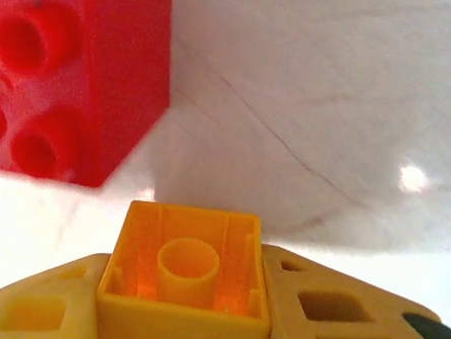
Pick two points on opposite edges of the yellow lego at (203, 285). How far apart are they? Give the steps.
Physical size: about 2.9 cm
Endpoints: (105, 274), (265, 293)
Apparent size = sqrt((265 - 105)^2 + (293 - 274)^2) = 161 px
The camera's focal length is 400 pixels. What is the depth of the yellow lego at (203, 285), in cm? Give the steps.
Distance from the camera = focal length * physical size / apparent size = 400 * 2.9 / 161 = 7.2 cm
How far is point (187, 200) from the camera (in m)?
0.105
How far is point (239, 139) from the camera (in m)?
0.094
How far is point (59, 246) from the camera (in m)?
0.125
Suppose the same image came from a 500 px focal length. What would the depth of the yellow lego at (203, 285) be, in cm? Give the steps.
Distance from the camera = focal length * physical size / apparent size = 500 * 2.9 / 161 = 9.0 cm
